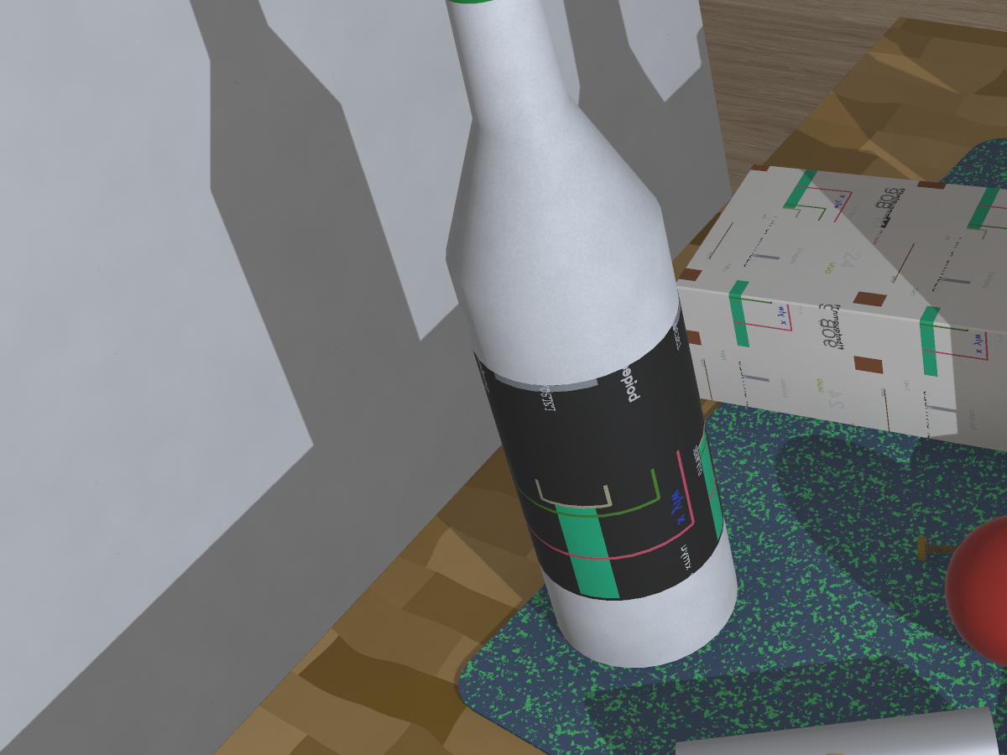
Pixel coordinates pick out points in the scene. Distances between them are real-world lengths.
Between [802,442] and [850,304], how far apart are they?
73 mm

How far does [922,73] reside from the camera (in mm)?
953

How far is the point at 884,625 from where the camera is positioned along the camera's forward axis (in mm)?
661

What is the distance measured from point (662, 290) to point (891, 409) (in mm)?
194

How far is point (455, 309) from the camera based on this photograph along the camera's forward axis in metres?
0.990

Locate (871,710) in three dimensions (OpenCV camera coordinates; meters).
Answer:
(0.137, 0.124, 0.633)

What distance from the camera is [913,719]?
1.952 feet

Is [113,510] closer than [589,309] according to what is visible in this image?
No

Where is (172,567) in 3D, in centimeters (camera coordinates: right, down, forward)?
(-16.8, 9.6, 86.2)

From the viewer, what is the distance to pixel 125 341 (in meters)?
0.800

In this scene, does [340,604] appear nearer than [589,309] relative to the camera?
No

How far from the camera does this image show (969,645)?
0.621 metres

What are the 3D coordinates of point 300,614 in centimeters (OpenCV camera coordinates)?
(-11.3, 13.2, 95.1)

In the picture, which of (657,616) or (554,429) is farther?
(657,616)

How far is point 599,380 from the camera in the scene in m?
0.579

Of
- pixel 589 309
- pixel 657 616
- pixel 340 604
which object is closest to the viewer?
pixel 589 309

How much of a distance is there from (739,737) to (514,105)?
24.0 cm

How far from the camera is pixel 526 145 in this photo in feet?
1.778

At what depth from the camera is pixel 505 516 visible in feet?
2.488

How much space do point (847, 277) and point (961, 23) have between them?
209.5cm

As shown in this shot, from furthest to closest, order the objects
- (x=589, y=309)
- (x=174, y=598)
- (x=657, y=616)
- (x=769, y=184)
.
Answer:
(x=174, y=598), (x=769, y=184), (x=657, y=616), (x=589, y=309)

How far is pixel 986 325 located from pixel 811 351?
8.0 cm

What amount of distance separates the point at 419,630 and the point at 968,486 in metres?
0.237
